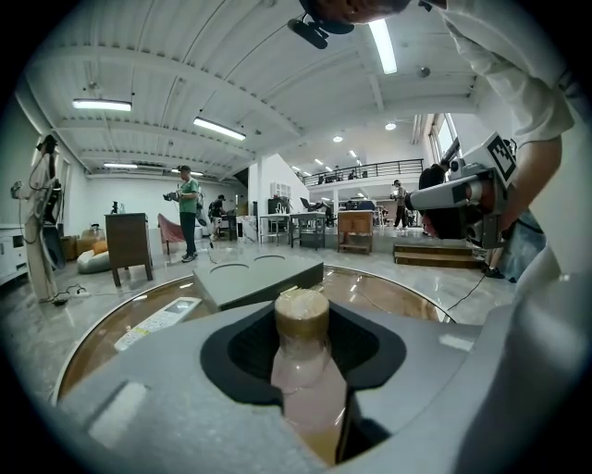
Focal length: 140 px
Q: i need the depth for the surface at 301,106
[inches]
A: The camera is separated from the surface at 301,106 by 86.6 in.
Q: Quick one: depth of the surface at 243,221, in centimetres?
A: Seen from the camera, the surface at 243,221 lies at a depth of 392.7 cm.
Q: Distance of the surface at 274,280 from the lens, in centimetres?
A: Looking through the camera, the surface at 274,280 is about 24.4 cm away.
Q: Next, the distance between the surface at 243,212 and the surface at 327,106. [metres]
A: The real-world distance between the surface at 243,212 and the surface at 327,106 is approximately 4.039 m.
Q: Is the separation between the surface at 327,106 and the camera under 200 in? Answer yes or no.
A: yes
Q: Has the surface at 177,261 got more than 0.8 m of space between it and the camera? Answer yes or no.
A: yes
